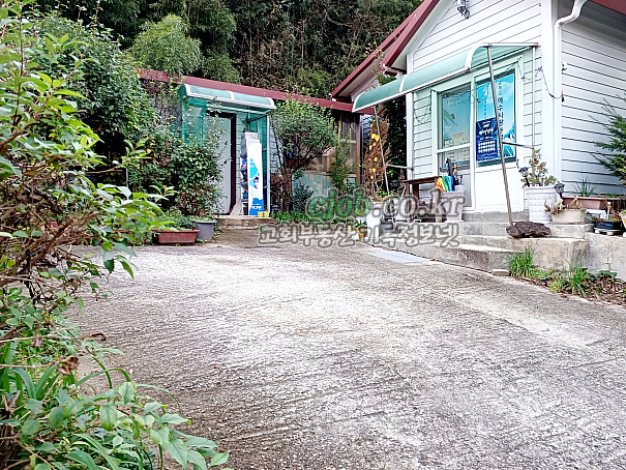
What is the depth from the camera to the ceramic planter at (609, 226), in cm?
519.5
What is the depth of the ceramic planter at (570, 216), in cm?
545.7
